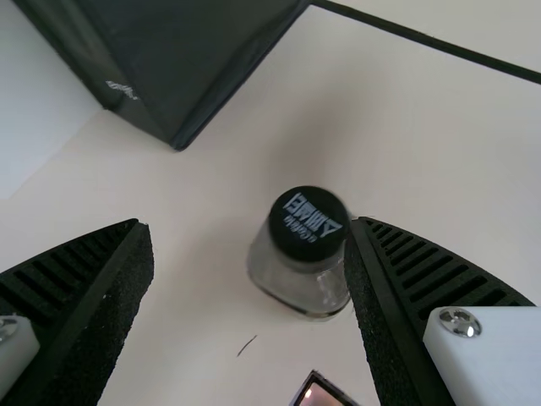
Based on this photo, what's the distance between the surface at column 341, row 89 and the surface at column 209, row 26? A rough figure will do. Reply in plain English.
Around 16 centimeters, point to point.
What's the camera's distance to the surface at column 308, row 134? A rough figure will do. Reply in plain English.
Roughly 36 centimeters from the viewpoint.
Which is at a greater distance from the camera, the surface at column 341, row 89 or the surface at column 85, row 386? Reply in plain English.
The surface at column 341, row 89, it's more distant.
Let me know the depth of the surface at column 338, row 166. A rough figure will do. Reply in plain English.
Approximately 34 centimeters.
Depth comparison between the surface at column 390, row 262 and the surface at column 209, row 26: which is farther? Reply in plain English.
The surface at column 209, row 26 is the more distant one.
Find the depth of the surface at column 224, row 199. A rough figure will do. Reply in plain English.
I'd say 34 centimeters.
The surface at column 85, row 386 to the surface at column 224, row 199, how far? A rough figure will do. Reply in plain English.
Looks like 27 centimeters.
